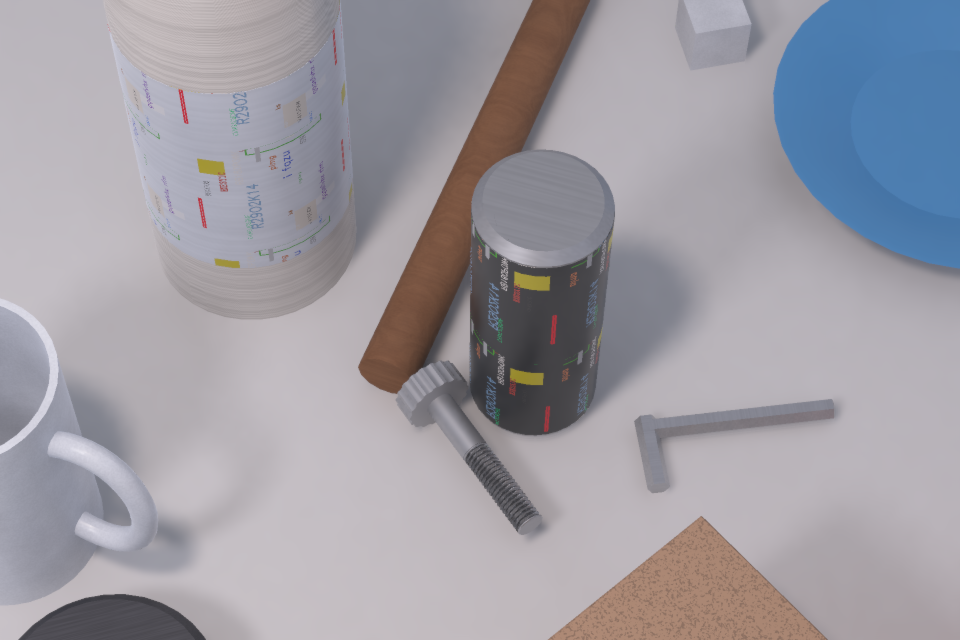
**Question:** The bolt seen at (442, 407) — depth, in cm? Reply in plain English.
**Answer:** That's 85.3 cm.

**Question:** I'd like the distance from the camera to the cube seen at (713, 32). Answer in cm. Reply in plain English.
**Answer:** It's 95.3 cm away.

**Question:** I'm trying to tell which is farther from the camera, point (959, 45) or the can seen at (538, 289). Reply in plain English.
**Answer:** Point (959, 45), I'd say.

